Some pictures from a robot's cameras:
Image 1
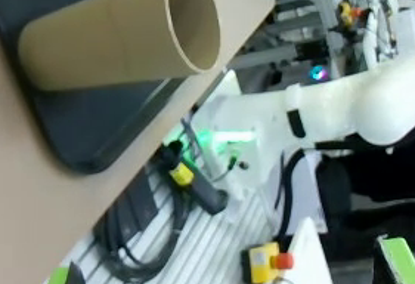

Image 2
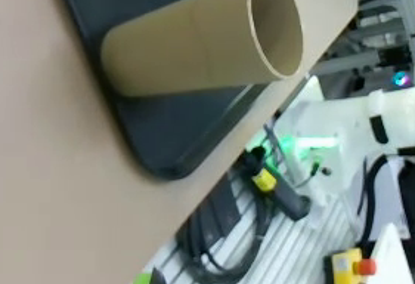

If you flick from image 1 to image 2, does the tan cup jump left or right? right
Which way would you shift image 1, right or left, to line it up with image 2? right
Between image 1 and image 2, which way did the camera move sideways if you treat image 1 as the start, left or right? left
